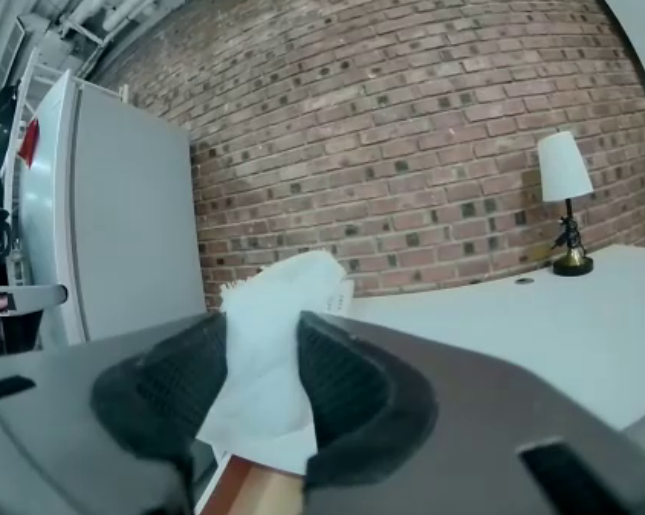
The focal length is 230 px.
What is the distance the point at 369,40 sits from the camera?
625mm

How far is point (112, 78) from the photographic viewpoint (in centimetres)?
88.4

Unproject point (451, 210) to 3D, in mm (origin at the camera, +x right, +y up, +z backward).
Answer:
(407, 130, -700)

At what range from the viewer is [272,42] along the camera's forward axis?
681 millimetres

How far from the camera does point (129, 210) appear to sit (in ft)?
1.703

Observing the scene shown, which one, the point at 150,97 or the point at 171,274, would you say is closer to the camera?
the point at 171,274

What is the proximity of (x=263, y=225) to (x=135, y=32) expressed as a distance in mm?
1772

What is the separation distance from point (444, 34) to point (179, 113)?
46.86 inches

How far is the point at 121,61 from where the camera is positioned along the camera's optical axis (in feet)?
2.783

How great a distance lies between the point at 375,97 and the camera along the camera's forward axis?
0.672 meters

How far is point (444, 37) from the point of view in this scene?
57.5cm

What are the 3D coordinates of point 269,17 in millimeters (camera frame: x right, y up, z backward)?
(-168, 1034, -655)

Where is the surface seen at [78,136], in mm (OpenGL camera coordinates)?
(-613, 281, -325)

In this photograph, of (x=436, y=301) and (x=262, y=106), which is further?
(x=262, y=106)

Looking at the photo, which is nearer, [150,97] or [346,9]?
[346,9]

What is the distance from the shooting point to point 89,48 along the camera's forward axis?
2.185 feet

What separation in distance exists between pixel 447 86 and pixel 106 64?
2320mm

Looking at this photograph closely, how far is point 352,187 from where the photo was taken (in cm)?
74.7

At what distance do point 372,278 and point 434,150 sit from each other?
17.85 inches

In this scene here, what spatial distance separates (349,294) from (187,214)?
65.0 cm

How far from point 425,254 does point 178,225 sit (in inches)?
33.49
